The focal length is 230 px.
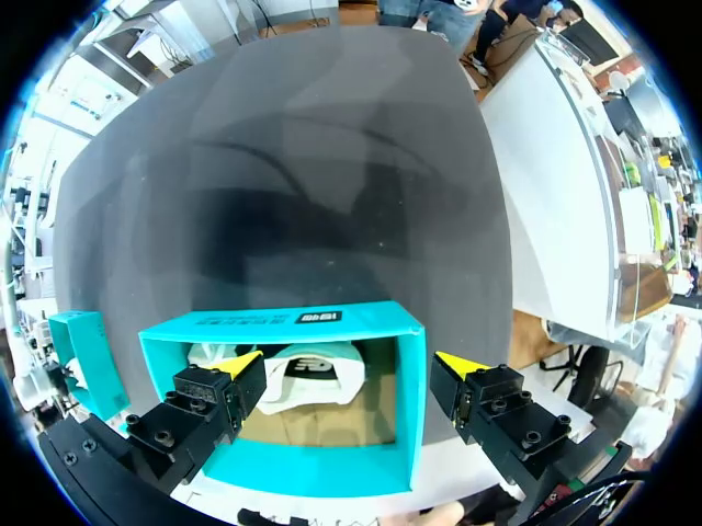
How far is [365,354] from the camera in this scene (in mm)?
355

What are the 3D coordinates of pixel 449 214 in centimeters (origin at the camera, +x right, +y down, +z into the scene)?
(16.4, -8.9, 35.0)

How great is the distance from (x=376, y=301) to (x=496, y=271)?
8.85 inches

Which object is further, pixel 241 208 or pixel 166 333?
pixel 241 208

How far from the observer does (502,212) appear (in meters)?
0.35

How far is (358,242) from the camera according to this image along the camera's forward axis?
35.1cm

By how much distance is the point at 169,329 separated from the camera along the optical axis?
240 millimetres

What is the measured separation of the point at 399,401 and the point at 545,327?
1449 millimetres

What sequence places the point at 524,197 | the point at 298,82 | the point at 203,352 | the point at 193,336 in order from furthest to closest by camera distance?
the point at 524,197 > the point at 298,82 > the point at 203,352 > the point at 193,336

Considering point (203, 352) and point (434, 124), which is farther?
point (434, 124)

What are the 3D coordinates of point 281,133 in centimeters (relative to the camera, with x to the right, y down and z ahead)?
(-11.8, -23.5, 34.2)

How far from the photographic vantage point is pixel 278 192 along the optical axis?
0.35m

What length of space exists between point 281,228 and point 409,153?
244mm

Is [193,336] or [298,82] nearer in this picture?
[193,336]

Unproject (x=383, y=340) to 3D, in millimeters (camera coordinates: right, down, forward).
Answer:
(54, 114, 354)

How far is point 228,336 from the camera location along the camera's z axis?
0.22m

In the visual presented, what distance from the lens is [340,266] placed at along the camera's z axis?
35.2 cm

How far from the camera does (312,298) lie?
35.4cm

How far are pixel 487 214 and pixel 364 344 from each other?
0.31 metres

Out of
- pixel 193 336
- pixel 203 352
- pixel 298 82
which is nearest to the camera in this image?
pixel 193 336

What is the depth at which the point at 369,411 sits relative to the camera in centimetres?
35.9

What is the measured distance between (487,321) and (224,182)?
530 mm

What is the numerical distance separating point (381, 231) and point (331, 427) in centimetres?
36.4
